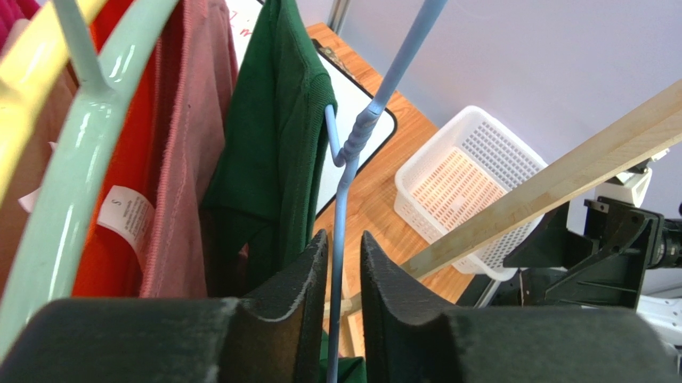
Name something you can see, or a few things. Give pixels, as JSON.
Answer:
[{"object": "blue hanger", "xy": [340, 216]}]

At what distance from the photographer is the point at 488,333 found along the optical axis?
32 mm

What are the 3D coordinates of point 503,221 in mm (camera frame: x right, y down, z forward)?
(140, 24, 305)

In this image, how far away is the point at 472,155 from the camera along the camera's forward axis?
33.02 inches

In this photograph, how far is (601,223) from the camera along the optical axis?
385 millimetres

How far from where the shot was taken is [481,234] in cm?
31.7

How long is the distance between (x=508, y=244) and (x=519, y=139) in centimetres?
25.9

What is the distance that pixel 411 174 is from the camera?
2.182ft

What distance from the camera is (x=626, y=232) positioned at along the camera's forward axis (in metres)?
0.325

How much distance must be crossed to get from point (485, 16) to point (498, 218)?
0.569 m

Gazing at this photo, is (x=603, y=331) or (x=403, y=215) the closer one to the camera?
(x=603, y=331)

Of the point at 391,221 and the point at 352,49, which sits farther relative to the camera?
the point at 352,49

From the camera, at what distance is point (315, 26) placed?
0.913 meters

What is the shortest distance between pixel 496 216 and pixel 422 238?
1.252ft

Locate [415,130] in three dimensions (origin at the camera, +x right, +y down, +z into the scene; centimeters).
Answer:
(16.9, -15.8, 84.0)

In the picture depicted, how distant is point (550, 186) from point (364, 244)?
216mm

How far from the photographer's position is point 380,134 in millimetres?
541

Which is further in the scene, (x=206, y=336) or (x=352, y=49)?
(x=352, y=49)
